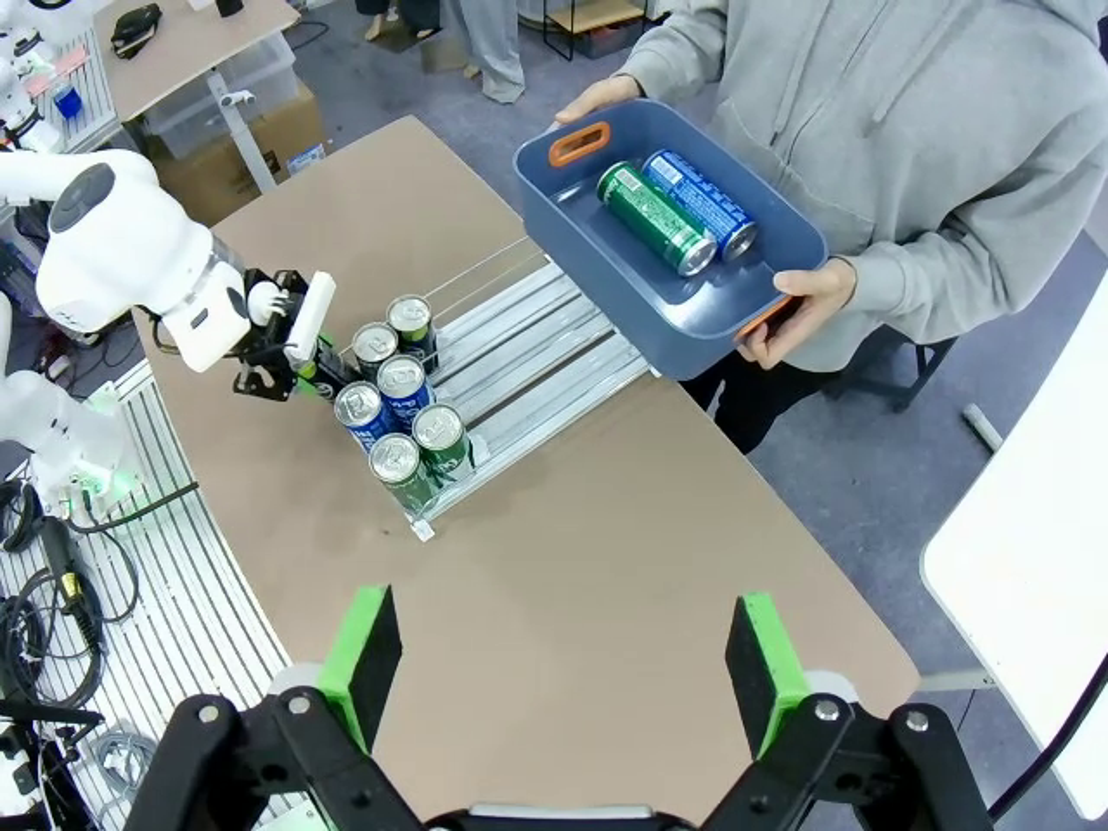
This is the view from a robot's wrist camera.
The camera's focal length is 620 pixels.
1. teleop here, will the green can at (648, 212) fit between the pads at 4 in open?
yep
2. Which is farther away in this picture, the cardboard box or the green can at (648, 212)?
Of the cardboard box and the green can at (648, 212), the more distant from the viewpoint is the cardboard box.
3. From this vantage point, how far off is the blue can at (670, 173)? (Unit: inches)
The depth of the blue can at (670, 173) is 23.6 in.
